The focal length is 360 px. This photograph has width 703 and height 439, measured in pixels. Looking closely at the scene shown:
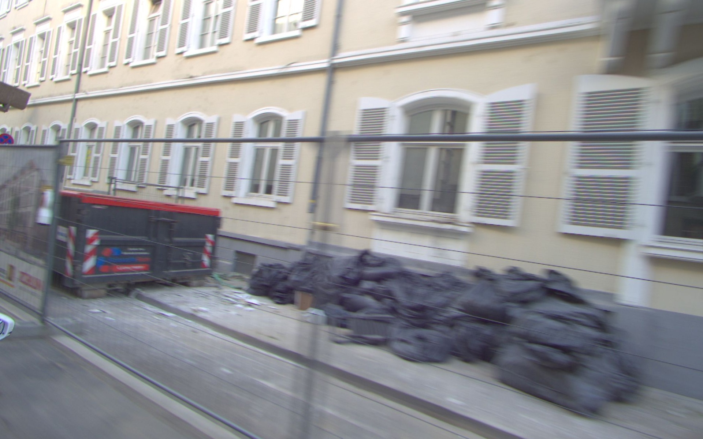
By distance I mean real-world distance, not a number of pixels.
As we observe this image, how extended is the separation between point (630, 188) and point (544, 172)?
1.10 metres

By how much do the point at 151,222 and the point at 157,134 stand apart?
5.98m

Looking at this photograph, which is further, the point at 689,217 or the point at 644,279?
the point at 689,217

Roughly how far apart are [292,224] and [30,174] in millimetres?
4538

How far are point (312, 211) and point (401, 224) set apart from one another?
207 cm

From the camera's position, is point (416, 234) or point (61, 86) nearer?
point (416, 234)

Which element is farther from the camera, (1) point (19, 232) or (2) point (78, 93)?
(2) point (78, 93)

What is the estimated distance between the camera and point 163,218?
20.5 feet

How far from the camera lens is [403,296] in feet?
19.1

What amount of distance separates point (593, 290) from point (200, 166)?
29.9 ft

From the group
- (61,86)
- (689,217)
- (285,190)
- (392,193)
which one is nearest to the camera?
(392,193)

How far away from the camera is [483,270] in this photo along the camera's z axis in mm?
5829

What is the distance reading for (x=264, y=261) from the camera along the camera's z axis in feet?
27.1

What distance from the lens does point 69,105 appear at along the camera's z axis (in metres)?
13.9

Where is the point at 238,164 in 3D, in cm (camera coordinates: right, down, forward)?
(-284, -154, 897)

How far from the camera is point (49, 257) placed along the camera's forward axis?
3722 mm

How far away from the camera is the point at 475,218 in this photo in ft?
19.6

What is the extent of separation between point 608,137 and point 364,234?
5816 millimetres

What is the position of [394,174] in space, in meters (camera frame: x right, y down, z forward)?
(0.80, -1.01, 6.91)

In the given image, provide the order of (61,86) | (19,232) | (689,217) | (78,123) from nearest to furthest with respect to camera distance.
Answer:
(19,232), (689,217), (78,123), (61,86)

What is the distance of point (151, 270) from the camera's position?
6.21 metres

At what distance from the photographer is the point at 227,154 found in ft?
30.3

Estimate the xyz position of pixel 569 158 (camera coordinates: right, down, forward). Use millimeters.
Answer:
(3245, -1028, 5408)
